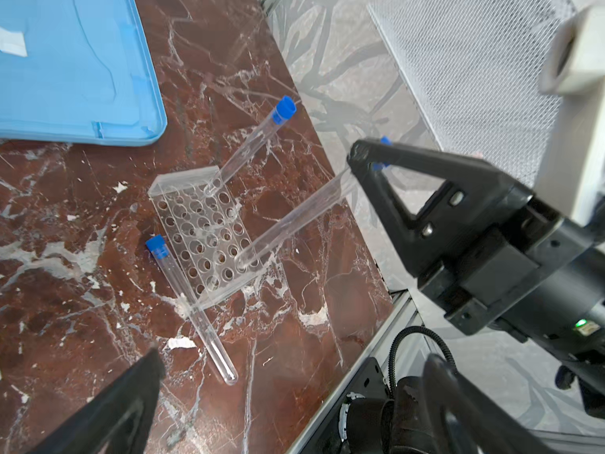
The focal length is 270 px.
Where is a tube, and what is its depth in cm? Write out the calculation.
Location: (168, 264)
Opposite edges: (152, 237), (235, 383)
Size in the image = √((235 - 152)² + (383 - 237)²) = 168 px
Physical size ≈ 16.3 cm
Depth = focal length × physical size / size in the image = 270 × 16.3 / 168 = 26.2 cm
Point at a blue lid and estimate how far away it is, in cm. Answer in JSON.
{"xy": [30, 58], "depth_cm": 25.4}
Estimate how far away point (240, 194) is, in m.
0.378
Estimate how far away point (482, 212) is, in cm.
13.1
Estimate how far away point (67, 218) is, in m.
0.236
